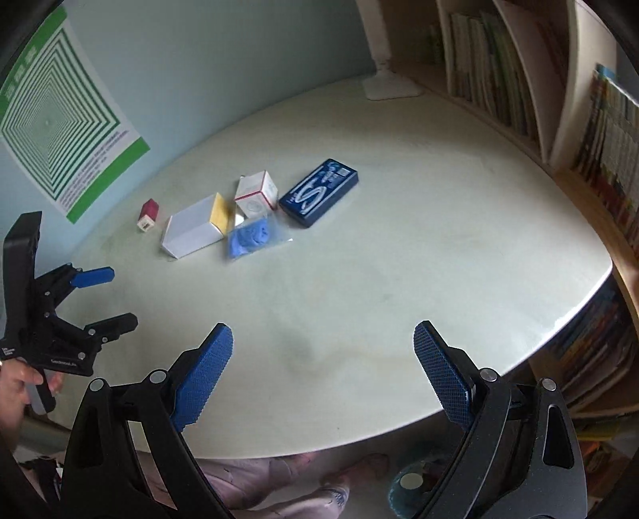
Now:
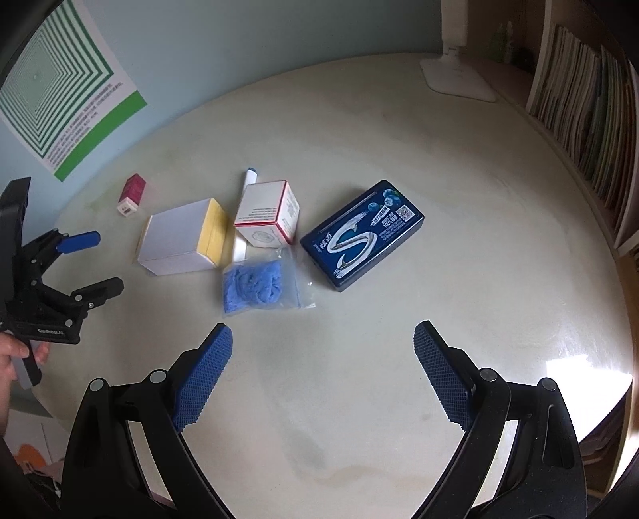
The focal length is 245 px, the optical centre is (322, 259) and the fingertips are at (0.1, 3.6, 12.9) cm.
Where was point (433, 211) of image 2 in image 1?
[368, 171]
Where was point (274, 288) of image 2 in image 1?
[263, 233]
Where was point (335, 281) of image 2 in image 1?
[302, 217]
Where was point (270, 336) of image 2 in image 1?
[263, 266]
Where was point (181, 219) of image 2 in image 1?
[195, 209]
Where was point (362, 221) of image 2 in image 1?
[316, 182]
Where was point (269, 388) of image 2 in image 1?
[264, 300]
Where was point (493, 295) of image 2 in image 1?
[422, 207]
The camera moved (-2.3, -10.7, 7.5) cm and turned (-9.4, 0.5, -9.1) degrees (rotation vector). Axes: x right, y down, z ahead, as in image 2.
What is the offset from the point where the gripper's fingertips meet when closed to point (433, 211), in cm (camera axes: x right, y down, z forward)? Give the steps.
Same point in image 1: (368, 171)
Lens distortion: small
With the camera's turn undone = (368, 171) rotated by (9.4, -0.5, 9.1) degrees = (387, 132)
Disparity in y = 132 - 211 = -79 px
Pixels from centre = 132 - 259 = -127 px
Depth = (focal length * move down - pixels from centre * move ahead) / disparity = (245 * (-10.7) - (-127) * 7.5) / (-79) = (-2621.5 - (-952.5)) / (-79) = -1669 / (-79) = 21.1 cm
Right of the camera: about 10.4 cm
Down from the camera: about -4.5 cm
Offset = (right, down, depth) - fingertips = (10.4, -4.5, 21.1) - (0.1, 3.6, 12.9) = (10.3, -8.1, 8.2) cm
Between the fingers? no
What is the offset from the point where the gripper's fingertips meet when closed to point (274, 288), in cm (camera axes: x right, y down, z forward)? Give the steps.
Same point in image 1: (263, 233)
Lens distortion: small
With the camera's turn undone = (263, 233) rotated by (9.4, -0.5, 9.1) degrees = (267, 182)
Disparity in y = 182 - 288 = -106 px
Pixels from centre = 182 - 259 = -77 px
Depth = (focal length * move down - pixels from centre * move ahead) / disparity = (245 * (-10.7) - (-77) * 7.5) / (-106) = (-2621.5 - (-577.5)) / (-106) = -2044 / (-106) = 19.3 cm
Right of the camera = (x - centre x) * depth / focal length = (274 - 322) * 19.3 / 245 = -3.8 cm
Down from the camera = (y - centre y) * depth / focal length = (288 - 259) * 19.3 / 245 = 2.3 cm
Offset = (right, down, depth) - fingertips = (-3.8, 2.3, 19.3) - (0.1, 3.6, 12.9) = (-3.9, -1.3, 6.4) cm
Between the fingers? no
